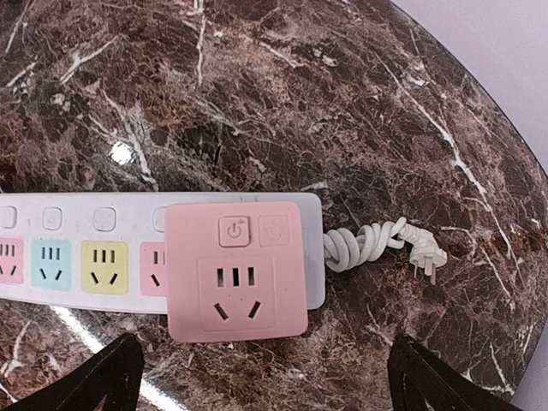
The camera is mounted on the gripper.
Suppose someone mistakenly exchanged the positions of the pink adapter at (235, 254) and the white power strip. Would the pink adapter end up on the right or left of the white power strip from this camera's view?
left
If I stand where the camera is, which way do I move my hand to go from the white power strip to the pink adapter, left or right?
right
